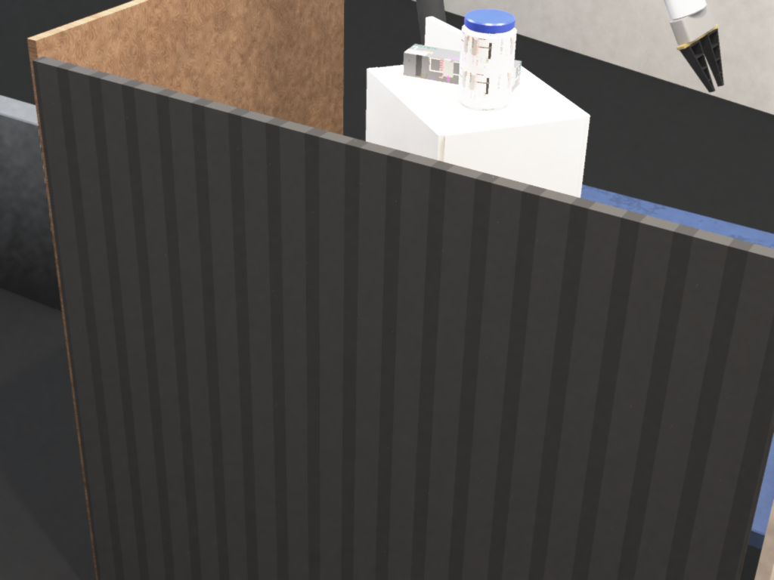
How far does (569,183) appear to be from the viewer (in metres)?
1.853

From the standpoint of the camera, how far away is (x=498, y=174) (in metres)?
1.796

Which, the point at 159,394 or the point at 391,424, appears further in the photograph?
the point at 159,394

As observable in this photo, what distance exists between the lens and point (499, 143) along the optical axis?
69.68 inches

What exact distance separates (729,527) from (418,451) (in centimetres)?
40.3

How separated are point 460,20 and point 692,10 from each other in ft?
13.891

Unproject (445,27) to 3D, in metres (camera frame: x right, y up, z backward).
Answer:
(0.105, 0.470, -2.161)

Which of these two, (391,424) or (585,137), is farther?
(585,137)

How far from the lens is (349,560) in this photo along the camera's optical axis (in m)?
1.719

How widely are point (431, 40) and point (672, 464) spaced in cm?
110.0

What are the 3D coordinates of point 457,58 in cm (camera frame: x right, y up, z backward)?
(11.1, 36.4, -190.0)

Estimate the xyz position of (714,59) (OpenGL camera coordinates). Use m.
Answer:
(0.632, 0.445, -2.332)

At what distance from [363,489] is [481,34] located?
0.676 meters

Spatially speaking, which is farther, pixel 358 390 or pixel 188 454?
pixel 188 454

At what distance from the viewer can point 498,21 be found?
176.0 centimetres

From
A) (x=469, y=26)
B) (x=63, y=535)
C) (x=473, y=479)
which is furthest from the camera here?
(x=63, y=535)

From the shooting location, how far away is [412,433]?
1548 millimetres

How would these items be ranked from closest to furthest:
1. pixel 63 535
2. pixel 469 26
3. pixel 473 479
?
pixel 473 479
pixel 469 26
pixel 63 535

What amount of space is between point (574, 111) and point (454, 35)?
40.2 cm

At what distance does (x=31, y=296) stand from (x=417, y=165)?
8.842 ft

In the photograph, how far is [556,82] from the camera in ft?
18.462

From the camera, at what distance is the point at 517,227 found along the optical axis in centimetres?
133.0

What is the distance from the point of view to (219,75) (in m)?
2.486
